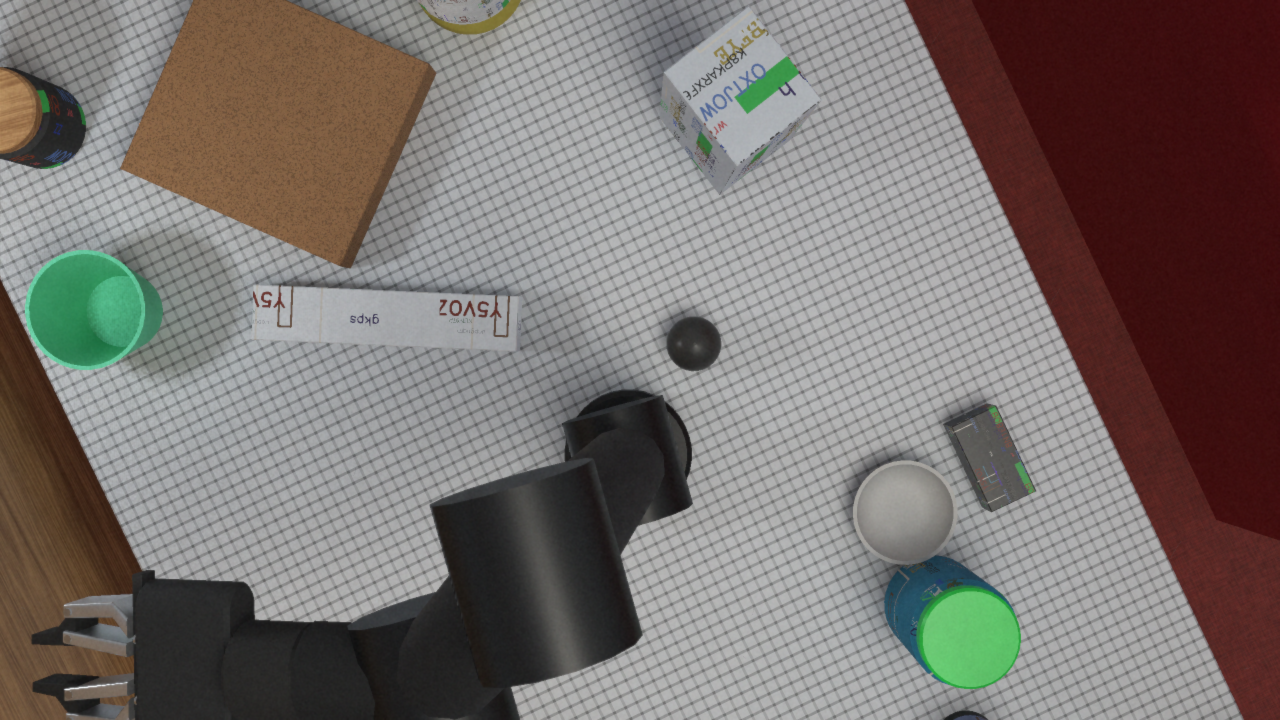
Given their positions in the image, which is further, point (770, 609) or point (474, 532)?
point (770, 609)

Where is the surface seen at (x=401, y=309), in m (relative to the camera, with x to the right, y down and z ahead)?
(-0.183, -0.039, 1.139)

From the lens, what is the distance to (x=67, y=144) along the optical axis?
3.738 ft

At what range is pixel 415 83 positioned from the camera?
1128 mm

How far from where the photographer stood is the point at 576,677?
117.9cm

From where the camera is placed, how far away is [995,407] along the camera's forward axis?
3.748 ft

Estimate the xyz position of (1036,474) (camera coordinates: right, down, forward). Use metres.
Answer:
(0.314, 0.091, 1.176)

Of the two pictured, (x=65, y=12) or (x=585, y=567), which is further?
(x=65, y=12)

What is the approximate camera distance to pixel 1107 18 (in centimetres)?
146.8

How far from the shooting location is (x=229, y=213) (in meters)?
1.129

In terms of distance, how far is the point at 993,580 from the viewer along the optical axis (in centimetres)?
117.8

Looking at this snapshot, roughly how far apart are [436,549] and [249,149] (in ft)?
1.121

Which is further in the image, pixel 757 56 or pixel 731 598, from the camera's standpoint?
pixel 731 598

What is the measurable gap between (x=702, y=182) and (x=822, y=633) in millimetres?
369

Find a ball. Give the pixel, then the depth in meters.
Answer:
[693,343], 1.131 meters

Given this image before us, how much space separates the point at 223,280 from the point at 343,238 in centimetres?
11.6

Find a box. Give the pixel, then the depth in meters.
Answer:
[386,318], 1.139 meters

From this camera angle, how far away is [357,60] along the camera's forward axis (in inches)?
44.38

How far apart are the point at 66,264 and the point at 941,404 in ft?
2.219
